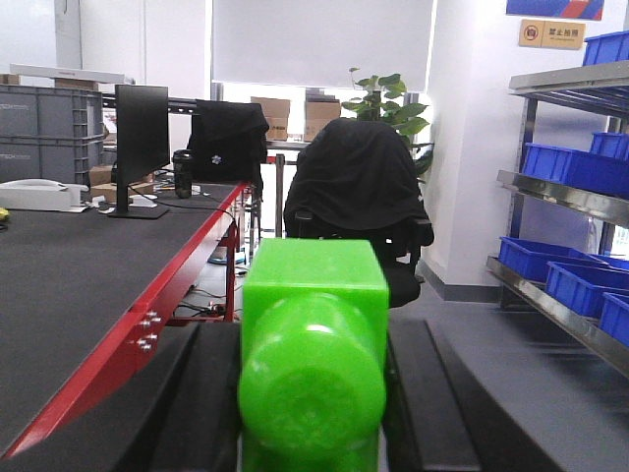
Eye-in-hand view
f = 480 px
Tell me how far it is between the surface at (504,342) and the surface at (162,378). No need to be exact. 2.7 metres
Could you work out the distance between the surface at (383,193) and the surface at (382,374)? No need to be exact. 2.3 metres
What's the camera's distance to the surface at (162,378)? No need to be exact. 0.1 metres
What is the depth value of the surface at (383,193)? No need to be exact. 2.4 metres
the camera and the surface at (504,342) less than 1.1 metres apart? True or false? false
